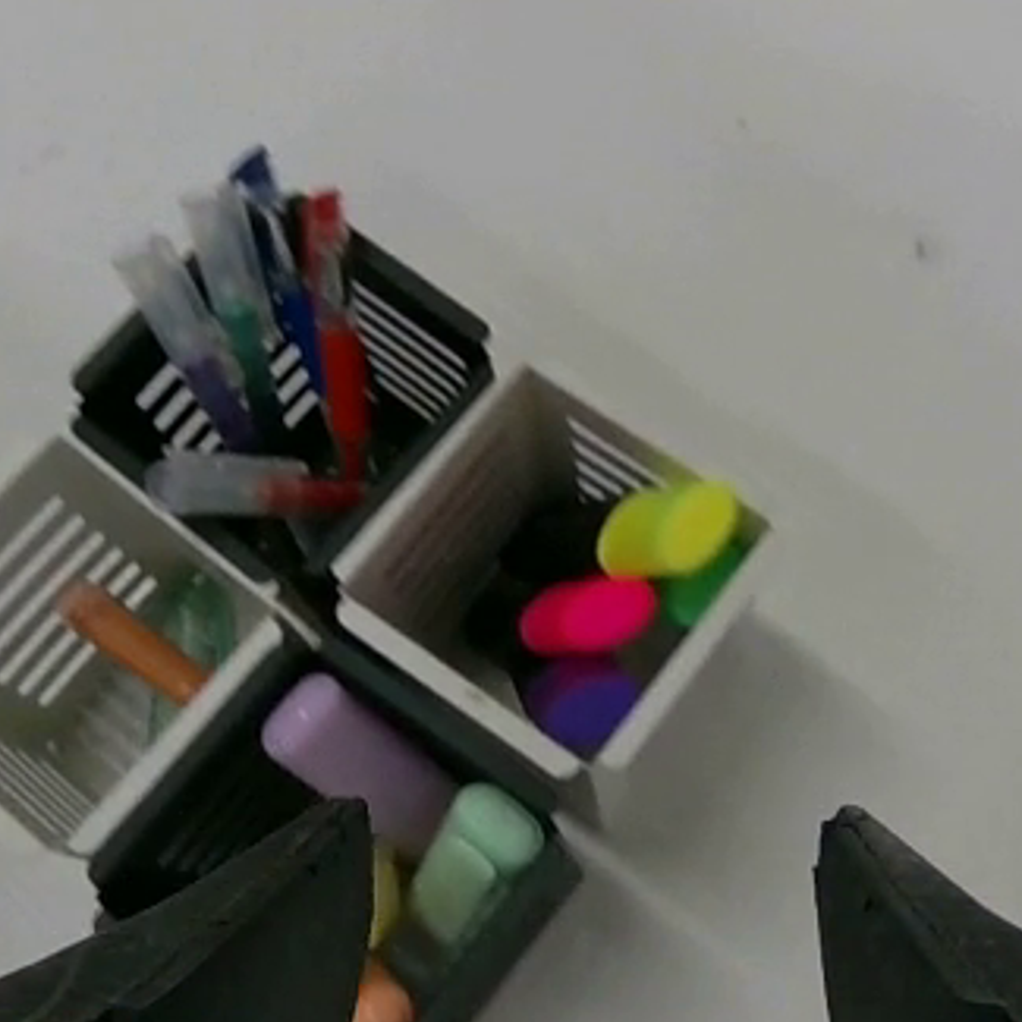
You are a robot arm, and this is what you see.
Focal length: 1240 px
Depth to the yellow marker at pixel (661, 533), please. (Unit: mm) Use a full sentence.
The distance between the lens and the yellow marker at pixel (661, 533) is 289 mm.
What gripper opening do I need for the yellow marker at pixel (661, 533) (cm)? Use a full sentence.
The width across the yellow marker at pixel (661, 533) works out to 2.2 cm.
